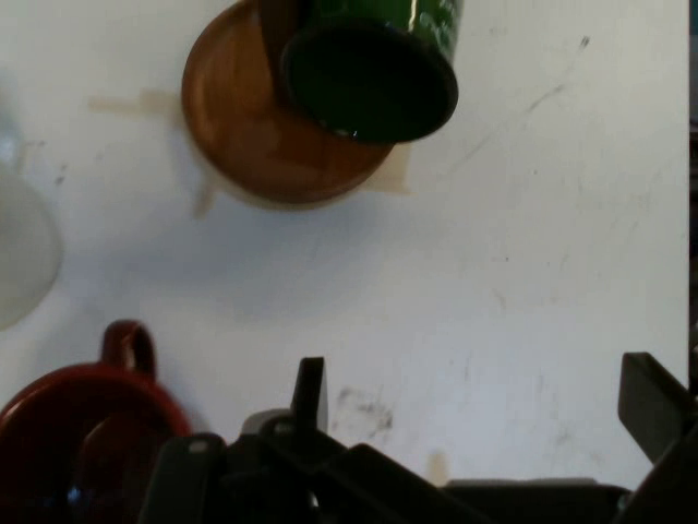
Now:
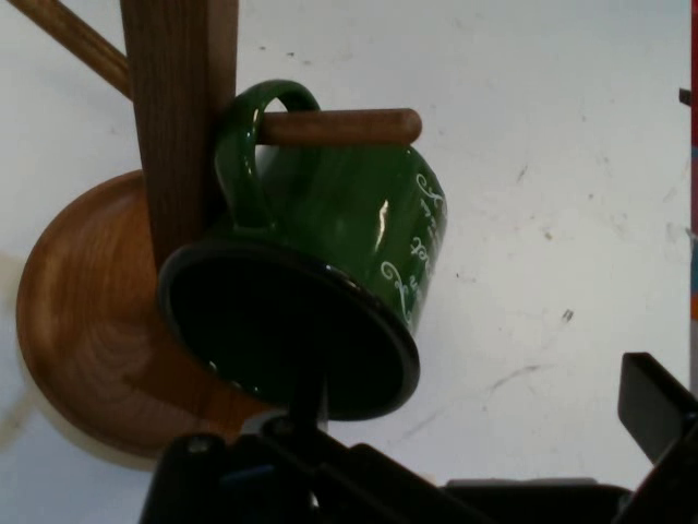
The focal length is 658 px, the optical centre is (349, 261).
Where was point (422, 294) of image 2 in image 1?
[453, 37]
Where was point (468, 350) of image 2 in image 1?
[507, 87]
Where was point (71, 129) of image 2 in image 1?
out of view
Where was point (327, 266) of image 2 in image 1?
[386, 24]
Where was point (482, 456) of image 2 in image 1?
[526, 159]
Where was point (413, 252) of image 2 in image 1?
[441, 4]
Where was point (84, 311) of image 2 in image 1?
[227, 116]
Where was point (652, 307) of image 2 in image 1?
[657, 21]
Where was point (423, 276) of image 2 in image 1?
[452, 20]
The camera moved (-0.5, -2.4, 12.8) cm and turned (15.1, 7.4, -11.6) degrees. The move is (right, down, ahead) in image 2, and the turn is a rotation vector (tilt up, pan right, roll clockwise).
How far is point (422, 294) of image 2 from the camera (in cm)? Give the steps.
In image 1: (453, 37)
Lens distortion: small
Without the rotation = (453, 37) rotated by (-15.1, -7.4, 11.6) degrees = (388, 235)
Shift in y = 235 − 294 = -59 px
Pixels from centre = 235 − 261 = -26 px
Depth = (focal length × move down − pixels from centre × move ahead) ÷ shift = (658 × (-2.4) − (-26) × 12.8) ÷ (-59) = (-1579.2 − (-332.8)) ÷ (-59) = -1246.4 ÷ (-59) = 21.1 cm
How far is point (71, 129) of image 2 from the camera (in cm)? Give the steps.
In image 1: out of view, so can't triangulate
Depth ≈ 36.5 cm
